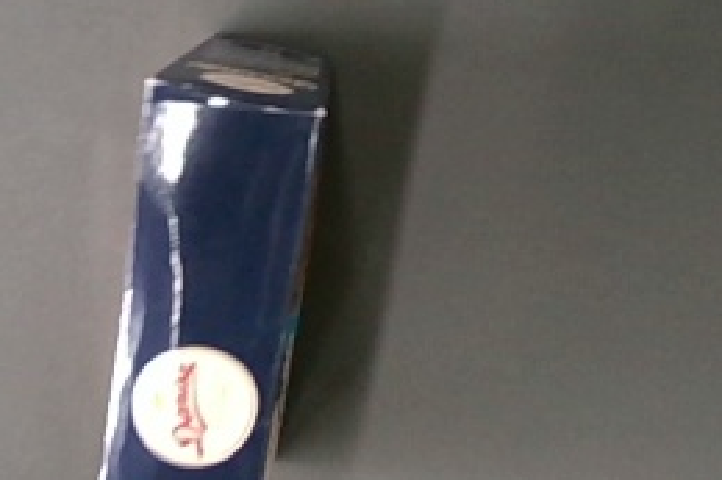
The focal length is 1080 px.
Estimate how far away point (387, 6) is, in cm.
36.4
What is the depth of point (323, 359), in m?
0.39
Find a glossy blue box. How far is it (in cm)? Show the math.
Position in the image: (237, 109)
Edge pixels: (121, 339), (286, 362)
Size in the image = sqrt((286 - 121)^2 + (362 - 339)^2) = 167 px
Actual size: about 4.0 cm
Depth = focal length * actual size / size in the image = 1080 * 4.0 / 167 = 25.9 cm
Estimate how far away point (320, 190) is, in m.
0.38
